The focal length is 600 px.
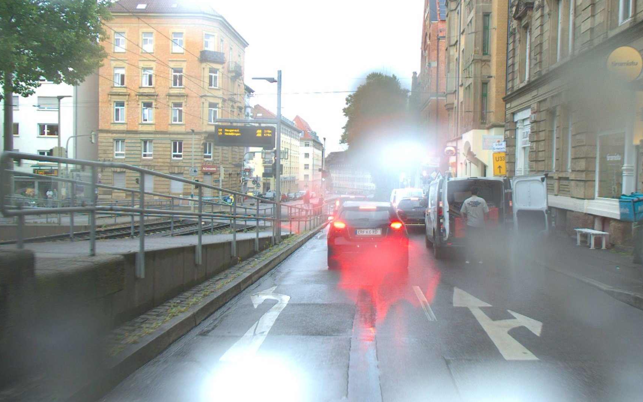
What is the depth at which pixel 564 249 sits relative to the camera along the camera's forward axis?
1508cm

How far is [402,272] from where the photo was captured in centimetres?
1254

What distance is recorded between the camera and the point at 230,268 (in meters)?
11.3

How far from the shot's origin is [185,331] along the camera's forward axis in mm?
6751

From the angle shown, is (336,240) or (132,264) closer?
(132,264)

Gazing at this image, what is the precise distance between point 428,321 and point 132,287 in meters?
3.63

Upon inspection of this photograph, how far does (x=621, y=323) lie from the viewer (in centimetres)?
742

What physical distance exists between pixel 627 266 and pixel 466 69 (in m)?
24.4

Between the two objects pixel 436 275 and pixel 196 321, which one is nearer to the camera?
pixel 196 321

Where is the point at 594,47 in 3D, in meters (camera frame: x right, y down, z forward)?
(7.70, -4.14, 16.84)

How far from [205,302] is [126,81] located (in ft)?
202

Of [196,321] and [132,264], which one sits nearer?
[132,264]

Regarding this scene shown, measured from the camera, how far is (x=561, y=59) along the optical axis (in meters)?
19.9

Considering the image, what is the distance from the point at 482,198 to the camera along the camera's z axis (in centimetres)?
1420

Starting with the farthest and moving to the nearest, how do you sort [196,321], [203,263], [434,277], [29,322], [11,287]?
[434,277]
[203,263]
[196,321]
[29,322]
[11,287]

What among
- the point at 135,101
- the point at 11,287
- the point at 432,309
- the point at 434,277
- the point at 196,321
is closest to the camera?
the point at 11,287

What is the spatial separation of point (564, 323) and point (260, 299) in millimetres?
4464

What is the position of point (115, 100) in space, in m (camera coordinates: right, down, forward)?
(-22.13, -10.25, 65.36)

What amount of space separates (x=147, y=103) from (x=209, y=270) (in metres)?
58.8

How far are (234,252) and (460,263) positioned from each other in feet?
18.5

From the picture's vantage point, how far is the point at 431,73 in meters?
68.4

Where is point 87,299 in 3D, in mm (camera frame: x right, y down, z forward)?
(-2016, 805, 5264)

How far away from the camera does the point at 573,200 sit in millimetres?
18581
